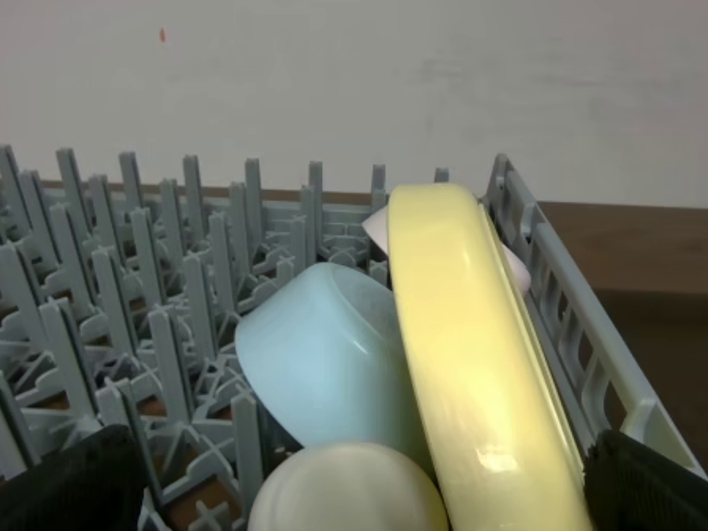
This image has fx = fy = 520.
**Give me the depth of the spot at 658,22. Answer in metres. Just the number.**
0.522

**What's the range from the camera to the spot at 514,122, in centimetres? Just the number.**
57.5

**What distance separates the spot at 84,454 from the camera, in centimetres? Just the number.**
8.0

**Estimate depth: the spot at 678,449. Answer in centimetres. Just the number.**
17.9

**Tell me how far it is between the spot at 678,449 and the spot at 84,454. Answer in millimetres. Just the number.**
190

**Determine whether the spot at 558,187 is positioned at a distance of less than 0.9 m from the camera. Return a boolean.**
true

